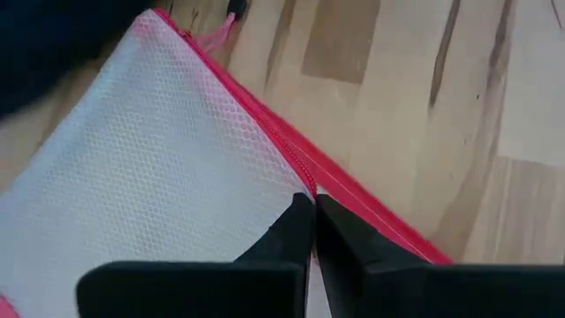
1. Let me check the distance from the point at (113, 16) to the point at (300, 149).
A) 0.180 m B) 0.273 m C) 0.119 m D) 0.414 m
A
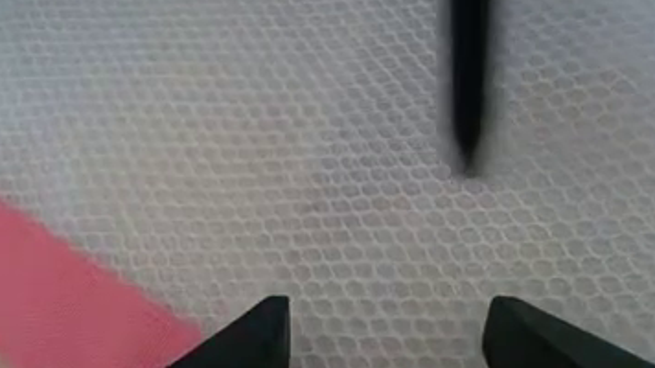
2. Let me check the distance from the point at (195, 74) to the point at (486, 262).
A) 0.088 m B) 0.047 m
A
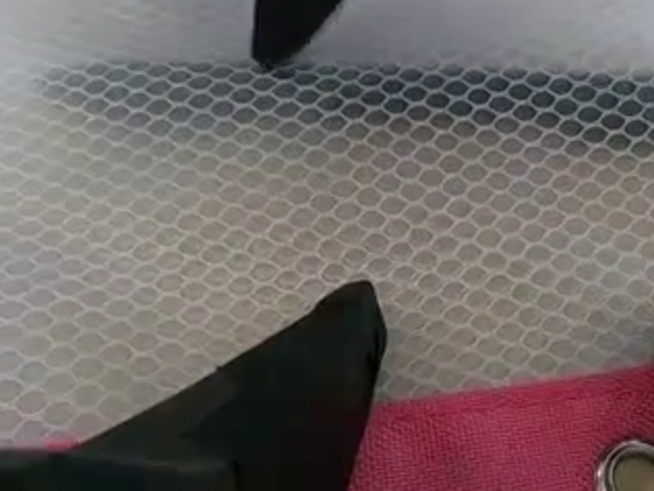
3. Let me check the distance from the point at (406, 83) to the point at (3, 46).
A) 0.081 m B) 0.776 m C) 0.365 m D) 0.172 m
A
